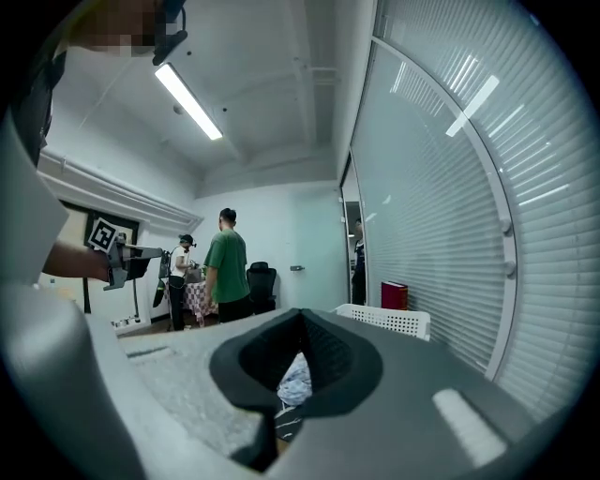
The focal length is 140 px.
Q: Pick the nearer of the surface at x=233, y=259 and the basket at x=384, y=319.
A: basket at x=384, y=319
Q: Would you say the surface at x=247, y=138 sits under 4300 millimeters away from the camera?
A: Yes.
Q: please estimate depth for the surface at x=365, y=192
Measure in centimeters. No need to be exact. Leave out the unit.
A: 121
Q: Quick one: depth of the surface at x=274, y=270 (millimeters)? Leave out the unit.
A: 2312
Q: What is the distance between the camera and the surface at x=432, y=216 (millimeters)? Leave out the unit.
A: 462
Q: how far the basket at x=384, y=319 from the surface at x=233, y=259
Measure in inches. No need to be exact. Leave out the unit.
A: 49
